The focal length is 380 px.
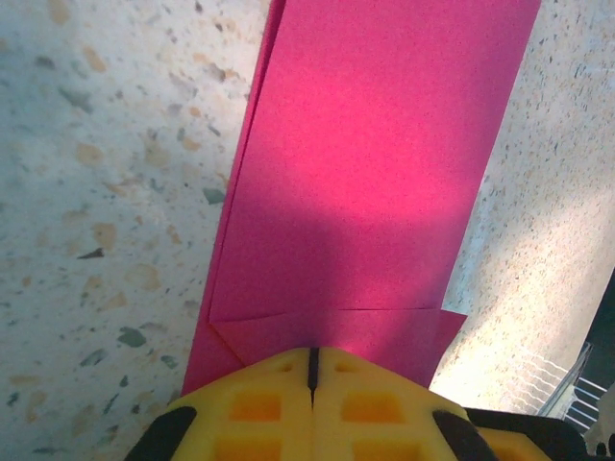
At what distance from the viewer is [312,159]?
74 millimetres

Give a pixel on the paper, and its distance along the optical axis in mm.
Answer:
(365, 192), 88 mm

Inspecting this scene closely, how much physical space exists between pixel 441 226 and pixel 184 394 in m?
0.087

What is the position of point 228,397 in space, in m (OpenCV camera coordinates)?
(-0.014, 0.030, 0.068)

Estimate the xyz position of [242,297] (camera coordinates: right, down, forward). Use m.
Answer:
(-0.013, 0.013, 0.073)

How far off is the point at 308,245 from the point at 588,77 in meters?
0.176

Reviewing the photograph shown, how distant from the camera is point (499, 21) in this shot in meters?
0.104

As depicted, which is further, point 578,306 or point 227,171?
point 578,306

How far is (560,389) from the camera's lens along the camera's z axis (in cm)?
47.2

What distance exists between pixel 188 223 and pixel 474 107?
0.296 feet

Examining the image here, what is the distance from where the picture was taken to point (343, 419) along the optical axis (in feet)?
0.203

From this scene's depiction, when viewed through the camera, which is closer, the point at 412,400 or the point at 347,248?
the point at 412,400

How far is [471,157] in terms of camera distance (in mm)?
117

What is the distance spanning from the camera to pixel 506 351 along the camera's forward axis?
231mm

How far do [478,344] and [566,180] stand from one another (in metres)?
0.102

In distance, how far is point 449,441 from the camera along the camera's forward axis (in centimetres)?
5.5

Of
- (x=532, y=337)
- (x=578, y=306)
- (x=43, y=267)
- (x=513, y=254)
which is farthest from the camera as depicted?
(x=578, y=306)

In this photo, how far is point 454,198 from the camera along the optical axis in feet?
0.386
